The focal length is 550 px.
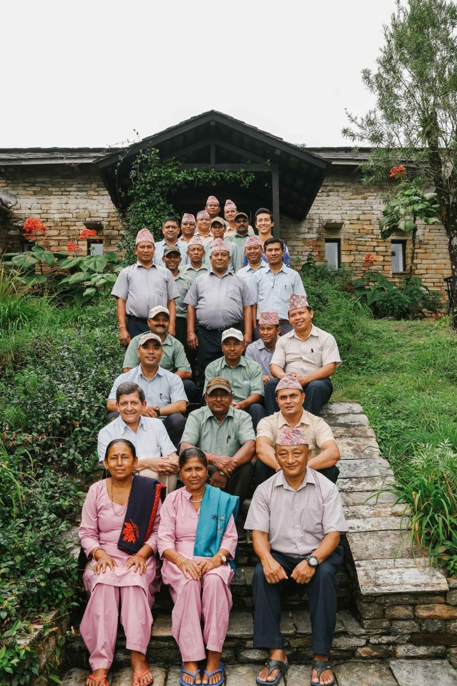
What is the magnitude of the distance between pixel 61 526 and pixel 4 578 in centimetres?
52

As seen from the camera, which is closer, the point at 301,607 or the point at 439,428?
the point at 301,607

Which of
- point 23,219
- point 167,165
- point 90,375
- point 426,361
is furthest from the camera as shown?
point 23,219

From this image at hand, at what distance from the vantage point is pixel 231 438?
4246 mm

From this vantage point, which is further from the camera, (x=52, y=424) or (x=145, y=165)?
(x=145, y=165)

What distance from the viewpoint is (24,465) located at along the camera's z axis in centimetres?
430

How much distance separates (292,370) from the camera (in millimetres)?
4982

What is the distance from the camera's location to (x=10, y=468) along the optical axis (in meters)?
4.04

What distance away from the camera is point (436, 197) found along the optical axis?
1010cm

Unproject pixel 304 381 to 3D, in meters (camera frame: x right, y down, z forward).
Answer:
(0.66, 0.34, 4.77)

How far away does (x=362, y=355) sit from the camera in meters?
7.78

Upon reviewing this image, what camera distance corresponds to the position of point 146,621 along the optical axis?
3190 mm

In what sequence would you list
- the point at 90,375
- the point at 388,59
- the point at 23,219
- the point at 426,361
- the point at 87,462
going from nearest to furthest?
the point at 87,462 → the point at 90,375 → the point at 426,361 → the point at 388,59 → the point at 23,219

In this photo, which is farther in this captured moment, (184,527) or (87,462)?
(87,462)

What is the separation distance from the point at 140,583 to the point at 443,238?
40.1 feet

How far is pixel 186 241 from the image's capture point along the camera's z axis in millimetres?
7514

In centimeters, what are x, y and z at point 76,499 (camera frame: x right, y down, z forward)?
(-113, 116, 405)

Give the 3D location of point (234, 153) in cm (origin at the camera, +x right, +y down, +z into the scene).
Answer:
(12, -374, 1093)

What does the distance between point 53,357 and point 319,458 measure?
3298 millimetres

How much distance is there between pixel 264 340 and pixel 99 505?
2436mm

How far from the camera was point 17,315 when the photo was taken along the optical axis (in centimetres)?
701

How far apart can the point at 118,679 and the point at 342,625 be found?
138cm

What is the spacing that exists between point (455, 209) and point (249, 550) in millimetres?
6952
